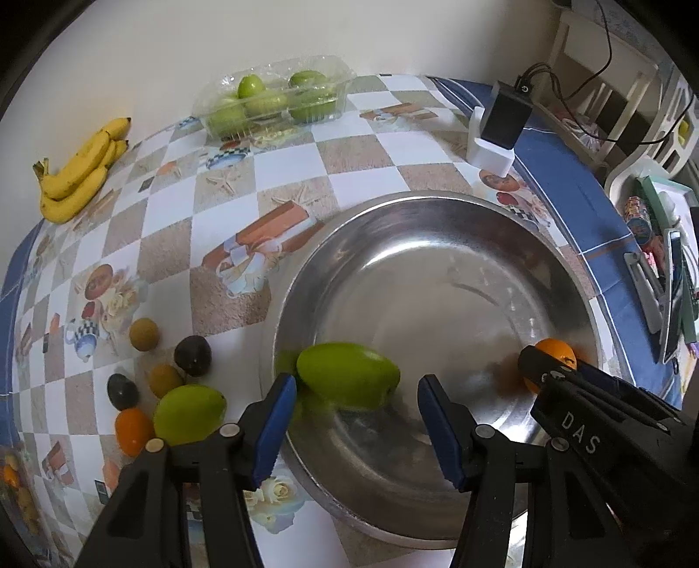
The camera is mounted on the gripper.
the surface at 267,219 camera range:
20.8 cm
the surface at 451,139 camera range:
25.8 cm
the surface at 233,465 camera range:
6.1 cm
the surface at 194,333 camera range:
17.3 cm
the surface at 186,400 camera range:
12.8 cm
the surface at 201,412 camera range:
12.8 cm
